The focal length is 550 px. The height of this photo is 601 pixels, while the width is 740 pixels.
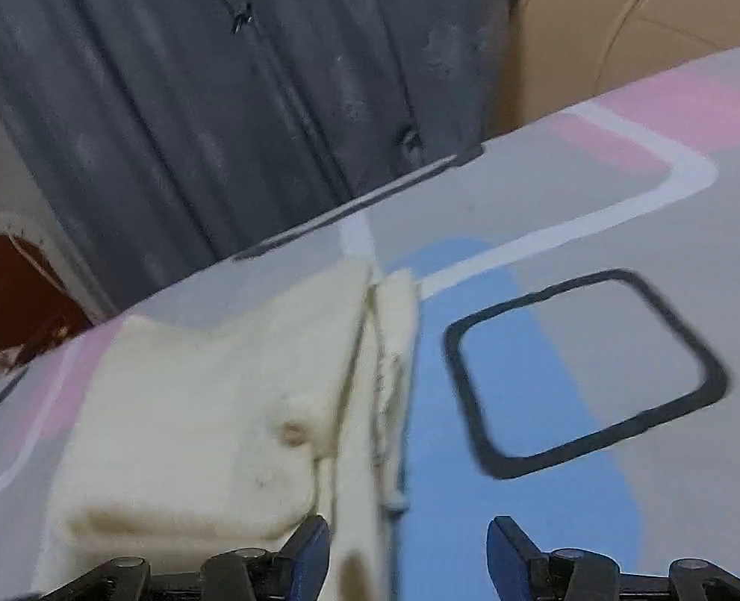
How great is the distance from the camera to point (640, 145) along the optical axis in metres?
0.359

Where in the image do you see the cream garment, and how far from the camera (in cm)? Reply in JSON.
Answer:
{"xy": [201, 416], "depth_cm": 22.6}

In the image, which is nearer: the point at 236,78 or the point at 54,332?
the point at 236,78

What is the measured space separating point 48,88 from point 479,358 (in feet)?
4.502

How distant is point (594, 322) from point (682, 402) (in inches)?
2.57

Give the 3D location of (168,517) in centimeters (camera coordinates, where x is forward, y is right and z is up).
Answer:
(17.5, -7.2, -7.3)

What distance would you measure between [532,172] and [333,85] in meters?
0.920

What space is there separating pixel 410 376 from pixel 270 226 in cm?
119.9

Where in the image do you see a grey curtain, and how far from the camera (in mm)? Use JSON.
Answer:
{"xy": [231, 66], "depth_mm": 1224}

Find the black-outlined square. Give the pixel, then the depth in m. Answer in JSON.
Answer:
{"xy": [585, 372], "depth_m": 0.213}

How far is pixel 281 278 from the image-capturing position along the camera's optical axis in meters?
0.435

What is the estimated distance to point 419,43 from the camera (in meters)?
1.143

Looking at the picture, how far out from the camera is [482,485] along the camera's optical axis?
19.1 cm

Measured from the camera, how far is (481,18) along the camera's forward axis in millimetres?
1079

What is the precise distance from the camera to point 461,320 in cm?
28.1

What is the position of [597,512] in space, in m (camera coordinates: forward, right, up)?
(0.159, 0.074, -0.067)

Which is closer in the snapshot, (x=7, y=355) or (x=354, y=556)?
(x=354, y=556)

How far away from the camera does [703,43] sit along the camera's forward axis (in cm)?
114.8

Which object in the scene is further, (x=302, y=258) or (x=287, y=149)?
(x=287, y=149)

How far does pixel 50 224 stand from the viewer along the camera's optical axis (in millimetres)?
1387
